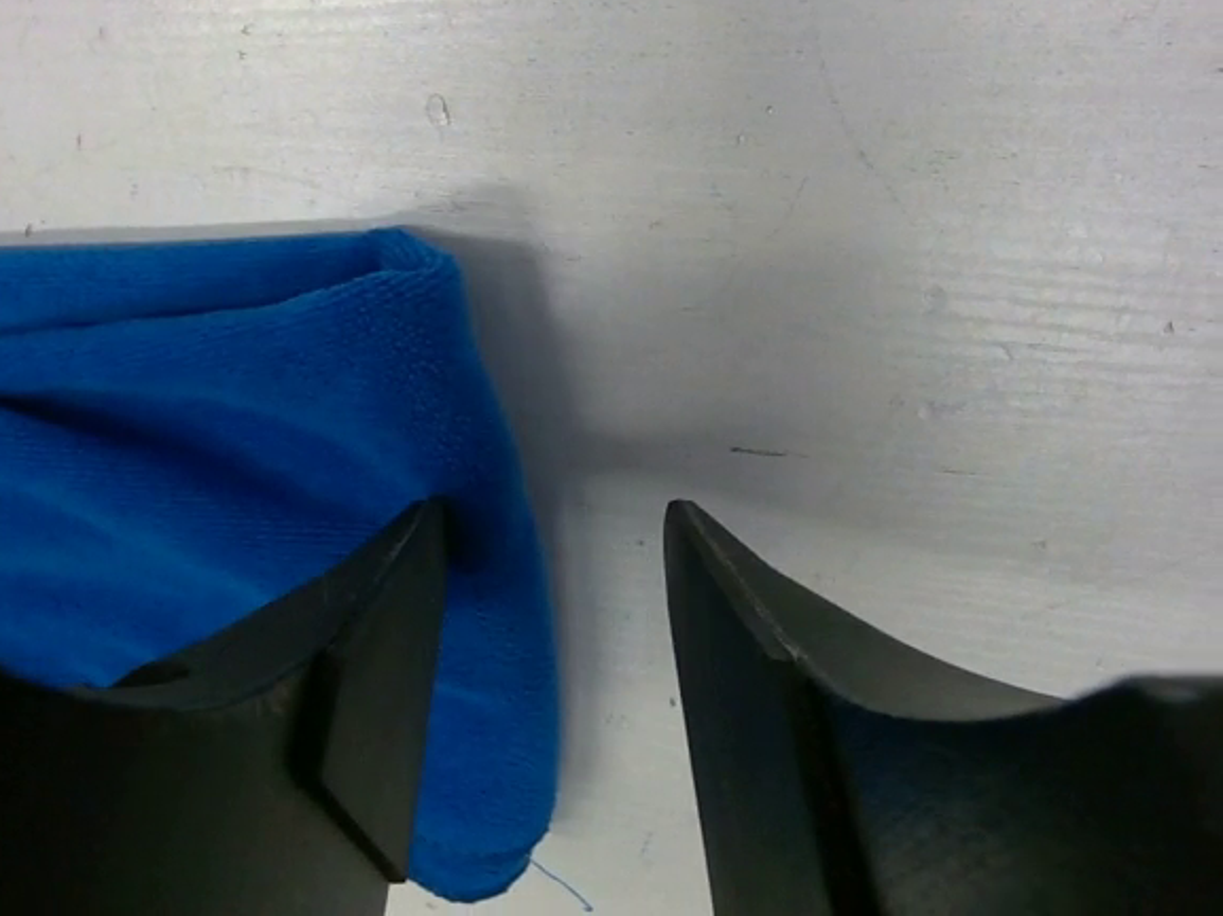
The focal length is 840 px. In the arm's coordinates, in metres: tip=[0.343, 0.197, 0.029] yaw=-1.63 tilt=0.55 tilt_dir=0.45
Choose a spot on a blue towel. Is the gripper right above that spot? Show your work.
Blue towel: at (128, 439)
Going straight down, the gripper lands at: (582, 474)
Error right in the image ≈ -0.095 m
Error up in the image ≈ 0.002 m
Image right, in the arm's axes = (cos(yaw), sin(yaw)) = (cos(-1.63), sin(-1.63)) = (-0.059, -0.998)
Image up, in the arm's axes = (-sin(yaw), cos(yaw)) = (0.998, -0.059)
Move = error right × image right + error up × image up = -0.095 × (-0.059, -0.998) + 0.002 × (0.998, -0.059) = (0.008, 0.095) m
Goal = tip + move = (0.343, 0.197) + (0.008, 0.095) = (0.351, 0.292) m
Length of the move = √(0.008² + 0.095²) = 0.095 m
Lined up (within 0.02 m)? 0.095 ≥ 0.02, so no
